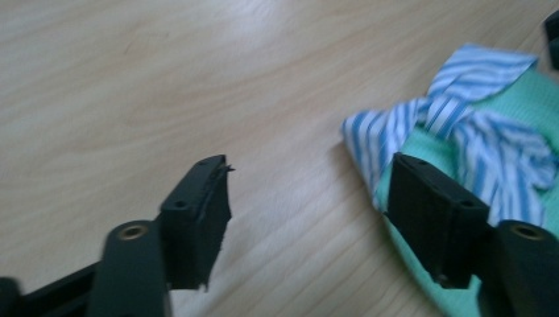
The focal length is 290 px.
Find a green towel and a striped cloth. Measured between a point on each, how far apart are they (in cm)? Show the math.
Green towel: pixel (526, 102), depth: about 18.3 cm
Striped cloth: pixel (506, 161), depth: about 15.2 cm
Gap across the image: about 5.3 cm
Depth gap = 18.3 - 15.2 = 3.1 cm
Straight-line distance = sqrt(gap across the image^2 + depth gap^2) = sqrt(5.3^2 + 3.1^2) = 6.1 cm
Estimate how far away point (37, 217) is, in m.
0.138
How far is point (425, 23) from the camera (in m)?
0.219
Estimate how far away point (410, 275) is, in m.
0.137
